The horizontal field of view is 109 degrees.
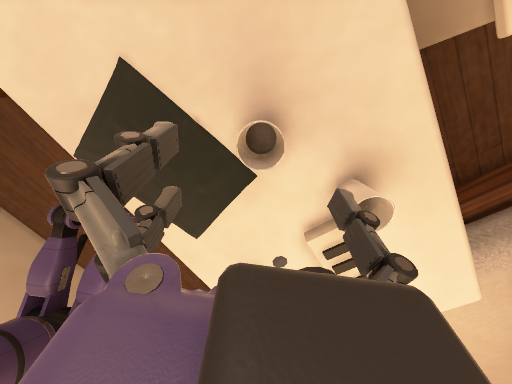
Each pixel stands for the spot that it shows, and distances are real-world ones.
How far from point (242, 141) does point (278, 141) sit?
0.061 meters

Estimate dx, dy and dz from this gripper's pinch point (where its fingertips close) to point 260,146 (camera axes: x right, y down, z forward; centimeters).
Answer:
(0.6, -7.7, 18.5)

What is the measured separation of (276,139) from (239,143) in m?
0.087

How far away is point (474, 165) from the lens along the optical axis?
42.53 inches

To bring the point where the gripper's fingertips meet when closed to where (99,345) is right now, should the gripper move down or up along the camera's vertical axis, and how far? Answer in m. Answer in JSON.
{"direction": "down", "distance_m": 0.032}

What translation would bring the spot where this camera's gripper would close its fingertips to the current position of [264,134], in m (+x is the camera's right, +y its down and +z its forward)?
(0.013, -0.096, 0.176)

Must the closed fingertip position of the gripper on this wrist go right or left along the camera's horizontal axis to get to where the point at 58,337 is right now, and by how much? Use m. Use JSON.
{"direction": "left", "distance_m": 0.036}

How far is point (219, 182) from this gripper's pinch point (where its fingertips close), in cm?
23.8

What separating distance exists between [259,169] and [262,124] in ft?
0.326

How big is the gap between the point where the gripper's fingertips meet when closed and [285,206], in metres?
0.254

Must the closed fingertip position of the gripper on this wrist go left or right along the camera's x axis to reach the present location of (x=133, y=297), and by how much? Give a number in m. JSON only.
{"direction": "left", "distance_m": 0.028}

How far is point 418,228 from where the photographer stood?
40.9 centimetres

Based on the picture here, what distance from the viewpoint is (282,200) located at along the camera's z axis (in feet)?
1.287

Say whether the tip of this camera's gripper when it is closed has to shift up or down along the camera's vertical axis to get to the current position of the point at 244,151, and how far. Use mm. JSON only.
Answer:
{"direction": "up", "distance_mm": 60}

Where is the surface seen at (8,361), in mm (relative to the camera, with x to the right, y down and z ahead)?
(-649, 445, 482)

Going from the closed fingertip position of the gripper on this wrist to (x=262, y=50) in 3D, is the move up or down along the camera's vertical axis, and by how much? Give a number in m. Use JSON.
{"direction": "up", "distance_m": 0.215}

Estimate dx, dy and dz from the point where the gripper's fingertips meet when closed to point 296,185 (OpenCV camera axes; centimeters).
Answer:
(8.1, -0.7, 22.3)

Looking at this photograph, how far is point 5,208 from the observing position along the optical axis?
51.72 inches

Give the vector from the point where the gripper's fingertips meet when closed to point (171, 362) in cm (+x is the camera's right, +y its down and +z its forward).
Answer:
(-1.7, 3.5, -12.3)

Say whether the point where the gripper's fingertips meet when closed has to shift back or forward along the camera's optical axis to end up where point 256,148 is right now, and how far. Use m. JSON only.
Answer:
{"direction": "forward", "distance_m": 0.186}
